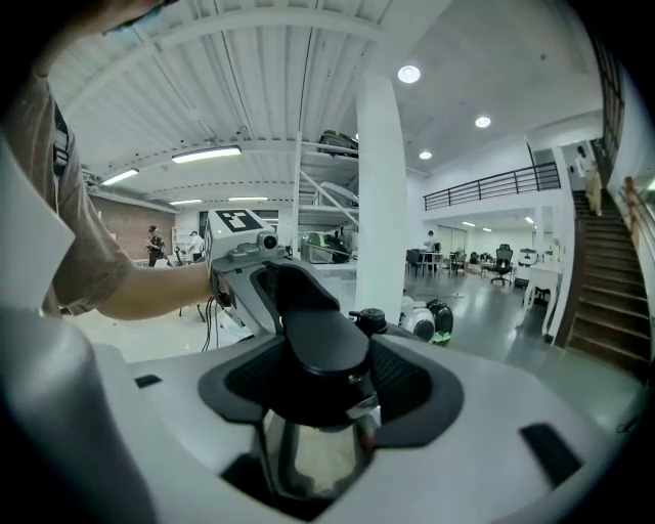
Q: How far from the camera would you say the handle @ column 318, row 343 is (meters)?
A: 0.100m
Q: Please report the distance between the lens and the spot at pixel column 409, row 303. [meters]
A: 1.157m
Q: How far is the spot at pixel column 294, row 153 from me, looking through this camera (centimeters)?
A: 222.2cm
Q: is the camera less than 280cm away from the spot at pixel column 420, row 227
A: no
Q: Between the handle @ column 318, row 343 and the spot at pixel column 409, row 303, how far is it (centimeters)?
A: 129.6cm
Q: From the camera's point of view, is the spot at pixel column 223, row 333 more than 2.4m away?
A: no
